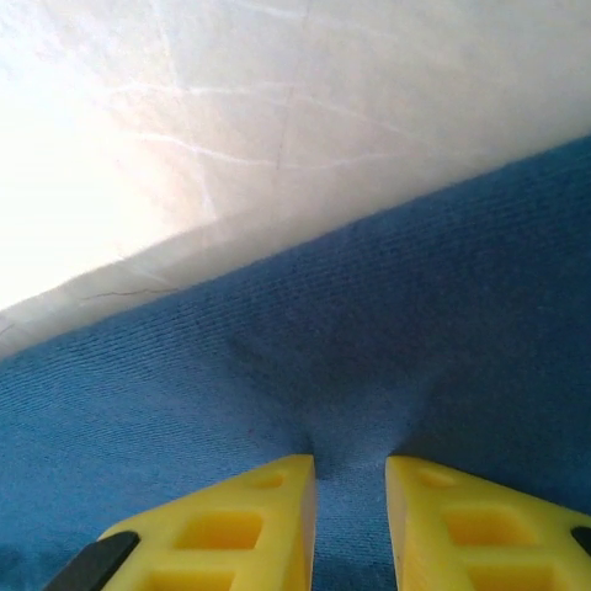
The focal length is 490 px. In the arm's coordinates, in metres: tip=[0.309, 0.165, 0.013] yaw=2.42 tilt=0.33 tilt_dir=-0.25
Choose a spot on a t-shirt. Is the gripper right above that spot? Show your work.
T-shirt: pixel (547, 307)
Going straight down, the gripper lands at: (351, 479)
Gap right in the picture ≈ 0.026 m
Gap up in the picture ≈ 0.045 m
Picture right, in the arm's axes = (cos(yaw), sin(yaw)) = (cos(2.42), sin(2.42)) = (-0.751, 0.661)
Picture up, in the arm's axes = (-sin(yaw), cos(yaw)) = (-0.661, -0.751)
Move = gap right × picture right + gap up × picture up = 0.026 × (-0.751, 0.661) + 0.045 × (-0.661, -0.751) = (-0.049, -0.017) m
Target = tip + move = (0.309, 0.165) + (-0.049, -0.017) = (0.260, 0.148) m
Length of the move = √((-0.049)² + (-0.017)²) = 0.052 m
Lined up (within 0.02 m)? 0.052 ≥ 0.02, so no
